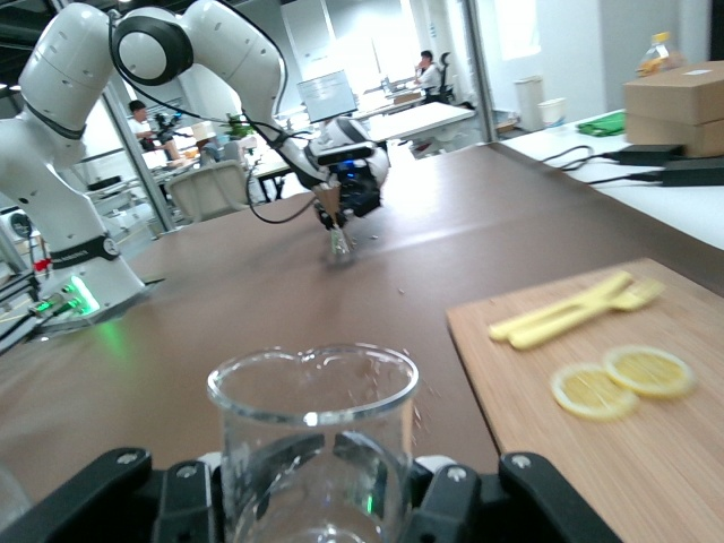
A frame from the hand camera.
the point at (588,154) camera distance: 102.0 centimetres.
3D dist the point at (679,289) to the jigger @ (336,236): 56.0 centimetres.
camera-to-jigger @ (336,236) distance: 84.4 centimetres.
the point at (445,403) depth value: 39.8 centimetres.
